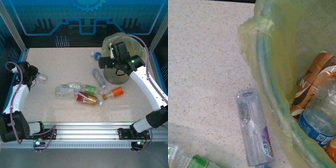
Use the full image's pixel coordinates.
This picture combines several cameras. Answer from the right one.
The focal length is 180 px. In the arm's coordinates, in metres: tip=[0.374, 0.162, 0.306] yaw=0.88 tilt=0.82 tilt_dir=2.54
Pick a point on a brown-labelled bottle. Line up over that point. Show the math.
Brown-labelled bottle: at (317, 79)
Going straight down, the gripper lands at: (267, 165)
Offset right in the picture ≈ 0.094 m
Offset up in the picture ≈ 0.140 m
Picture right, in the arm's axes = (cos(yaw), sin(yaw)) = (cos(0.88), sin(0.88)) = (0.637, 0.771)
Picture up, in the arm's axes = (-sin(yaw), cos(yaw)) = (-0.771, 0.637)
Move = offset right * picture right + offset up * picture up = 0.094 * (0.637, 0.771) + 0.140 * (-0.771, 0.637) = (-0.048, 0.162) m
Target = tip + move = (0.374, 0.162) + (-0.048, 0.162) = (0.326, 0.324) m
Length of the move = sqrt((-0.048)^2 + 0.162^2) = 0.169 m
Lined up already (within 0.02 m)? 0.169 >= 0.02, so no
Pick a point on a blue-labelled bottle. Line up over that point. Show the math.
Blue-labelled bottle: at (328, 111)
Going straight down, the gripper lands at: (267, 165)
Offset right in the picture ≈ 0.108 m
Offset up in the picture ≈ 0.086 m
Picture right, in the arm's axes = (cos(yaw), sin(yaw)) = (cos(0.88), sin(0.88)) = (0.637, 0.771)
Picture up, in the arm's axes = (-sin(yaw), cos(yaw)) = (-0.771, 0.637)
Move = offset right * picture right + offset up * picture up = 0.108 * (0.637, 0.771) + 0.086 * (-0.771, 0.637) = (0.002, 0.138) m
Target = tip + move = (0.374, 0.162) + (0.002, 0.138) = (0.376, 0.300) m
Length of the move = sqrt(0.002^2 + 0.138^2) = 0.138 m
Lined up already (within 0.02 m)? 0.138 >= 0.02, so no
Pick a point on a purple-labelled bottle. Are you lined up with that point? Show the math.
Purple-labelled bottle: at (255, 131)
Going straight down, the gripper lands at: (267, 165)
Offset right in the picture ≈ -0.020 m
Offset up in the picture ≈ 0.062 m
Picture right, in the arm's axes = (cos(yaw), sin(yaw)) = (cos(0.88), sin(0.88)) = (0.637, 0.771)
Picture up, in the arm's axes = (-sin(yaw), cos(yaw)) = (-0.771, 0.637)
Move = offset right * picture right + offset up * picture up = -0.020 * (0.637, 0.771) + 0.062 * (-0.771, 0.637) = (-0.061, 0.024) m
Target = tip + move = (0.374, 0.162) + (-0.061, 0.024) = (0.313, 0.186) m
Length of the move = sqrt((-0.061)^2 + 0.024^2) = 0.066 m
Lined up (within 0.02 m)? 0.066 >= 0.02, so no
